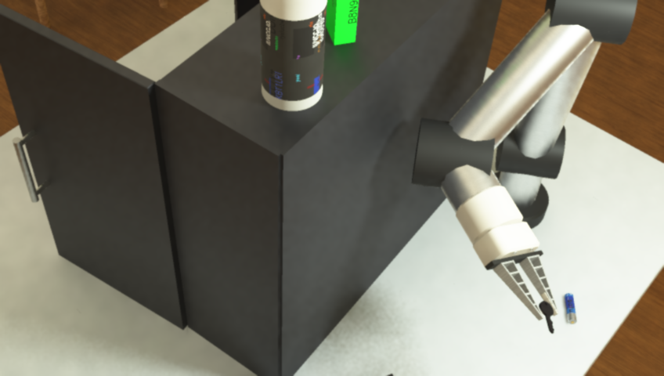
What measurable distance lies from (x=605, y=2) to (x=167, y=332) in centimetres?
78.5

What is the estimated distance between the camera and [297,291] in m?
1.192

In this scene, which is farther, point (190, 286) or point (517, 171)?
point (517, 171)

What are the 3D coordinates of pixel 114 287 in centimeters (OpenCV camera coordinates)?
(-34.0, 15.6, 143.2)

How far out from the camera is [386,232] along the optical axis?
4.567ft

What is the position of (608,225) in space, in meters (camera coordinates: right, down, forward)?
(0.474, 0.064, 1.568)

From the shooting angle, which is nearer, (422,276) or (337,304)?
(337,304)

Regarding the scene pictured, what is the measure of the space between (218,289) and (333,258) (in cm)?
16.1

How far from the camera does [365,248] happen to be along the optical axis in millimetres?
1344

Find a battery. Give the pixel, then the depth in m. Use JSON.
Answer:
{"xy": [570, 309], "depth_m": 1.436}

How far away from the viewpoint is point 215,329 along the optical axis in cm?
133.9

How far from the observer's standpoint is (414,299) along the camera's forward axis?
1451 mm

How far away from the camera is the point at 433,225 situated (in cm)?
155.0

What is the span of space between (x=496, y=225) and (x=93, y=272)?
665 mm

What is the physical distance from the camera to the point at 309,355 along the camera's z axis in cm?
137.2

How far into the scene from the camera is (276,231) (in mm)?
1053

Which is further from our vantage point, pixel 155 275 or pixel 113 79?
pixel 155 275

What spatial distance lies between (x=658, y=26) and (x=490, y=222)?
7.170ft
